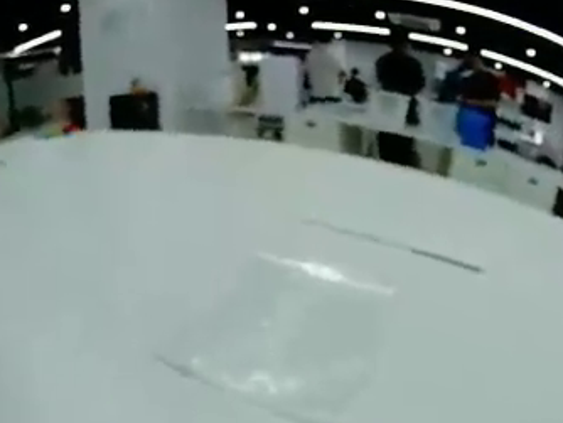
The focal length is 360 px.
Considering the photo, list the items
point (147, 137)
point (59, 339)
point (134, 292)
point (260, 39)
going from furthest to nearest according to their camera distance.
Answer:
1. point (260, 39)
2. point (147, 137)
3. point (134, 292)
4. point (59, 339)

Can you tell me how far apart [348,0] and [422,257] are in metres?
5.145

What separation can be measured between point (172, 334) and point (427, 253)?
38.6 centimetres

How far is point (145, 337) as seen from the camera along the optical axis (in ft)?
0.897

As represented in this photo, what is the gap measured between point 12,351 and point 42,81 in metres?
4.679

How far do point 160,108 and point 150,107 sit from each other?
11.5cm

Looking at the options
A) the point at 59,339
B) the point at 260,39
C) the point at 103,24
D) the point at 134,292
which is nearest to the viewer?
the point at 59,339

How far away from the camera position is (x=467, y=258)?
0.506 meters

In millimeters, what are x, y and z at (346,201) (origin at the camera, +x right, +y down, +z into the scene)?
(125, -21, 678)

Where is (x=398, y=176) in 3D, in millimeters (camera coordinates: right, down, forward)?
(328, -103, 955)

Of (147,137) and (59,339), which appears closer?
(59,339)

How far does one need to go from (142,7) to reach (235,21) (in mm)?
2848

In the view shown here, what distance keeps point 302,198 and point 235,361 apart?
43.6 cm

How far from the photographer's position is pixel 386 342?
0.306 m

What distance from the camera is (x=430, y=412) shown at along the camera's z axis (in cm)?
23.1

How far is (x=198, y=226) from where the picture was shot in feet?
1.644

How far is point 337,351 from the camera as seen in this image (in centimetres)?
29.0

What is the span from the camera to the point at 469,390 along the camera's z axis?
0.254 metres

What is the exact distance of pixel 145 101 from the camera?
226.8 centimetres

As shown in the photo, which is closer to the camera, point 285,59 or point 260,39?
point 285,59

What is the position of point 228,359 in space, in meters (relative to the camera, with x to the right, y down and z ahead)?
(-0.039, 0.118, 0.265)

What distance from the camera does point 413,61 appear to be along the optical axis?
2646mm

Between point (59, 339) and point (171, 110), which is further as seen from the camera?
point (171, 110)
